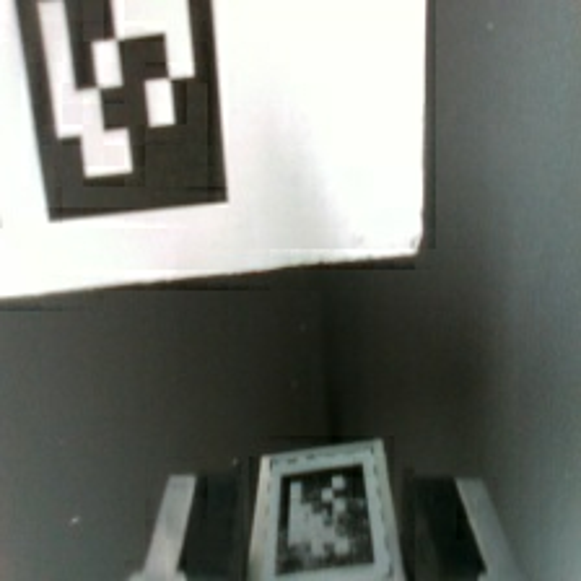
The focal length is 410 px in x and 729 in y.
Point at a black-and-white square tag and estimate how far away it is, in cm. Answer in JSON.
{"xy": [125, 97], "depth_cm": 10.2}
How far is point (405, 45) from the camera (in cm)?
9.9
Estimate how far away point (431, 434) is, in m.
0.12
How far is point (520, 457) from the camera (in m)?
0.12
